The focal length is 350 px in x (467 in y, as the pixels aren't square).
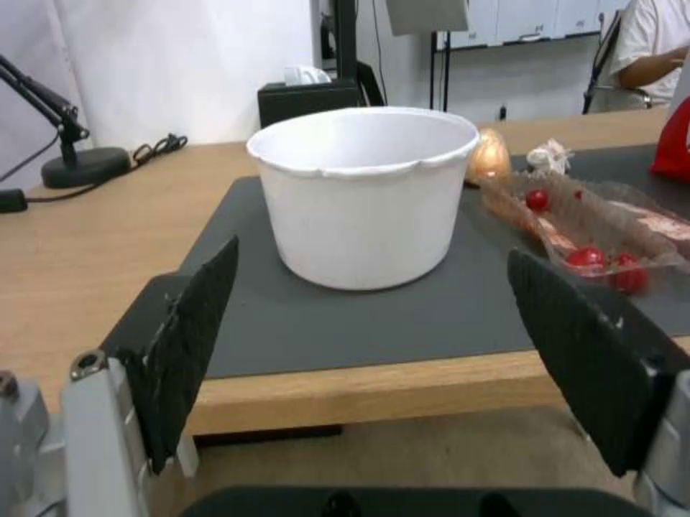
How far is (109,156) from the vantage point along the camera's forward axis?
66.3 centimetres

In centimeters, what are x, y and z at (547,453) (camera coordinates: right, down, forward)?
(64.0, 45.7, 109.8)

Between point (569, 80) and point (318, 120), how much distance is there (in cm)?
320.9

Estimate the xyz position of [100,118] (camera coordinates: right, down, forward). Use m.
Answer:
(-0.568, -0.249, 0.810)

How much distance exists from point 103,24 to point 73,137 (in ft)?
0.766

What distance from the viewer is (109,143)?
0.829 m

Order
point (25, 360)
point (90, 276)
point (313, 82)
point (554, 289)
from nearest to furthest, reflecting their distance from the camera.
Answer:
1. point (554, 289)
2. point (25, 360)
3. point (90, 276)
4. point (313, 82)

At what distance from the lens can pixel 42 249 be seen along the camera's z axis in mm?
443

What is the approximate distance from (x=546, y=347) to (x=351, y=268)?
0.217 meters

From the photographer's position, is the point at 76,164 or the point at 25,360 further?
the point at 76,164

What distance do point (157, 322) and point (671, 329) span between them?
339 millimetres

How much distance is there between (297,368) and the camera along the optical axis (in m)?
0.268

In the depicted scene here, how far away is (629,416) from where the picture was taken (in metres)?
0.077

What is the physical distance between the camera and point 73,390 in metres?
0.071

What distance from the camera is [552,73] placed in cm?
283.8

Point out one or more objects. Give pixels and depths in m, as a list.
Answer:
- white bowl [363,194]: 0.279 m

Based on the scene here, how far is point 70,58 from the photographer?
762mm

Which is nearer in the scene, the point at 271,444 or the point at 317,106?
the point at 317,106
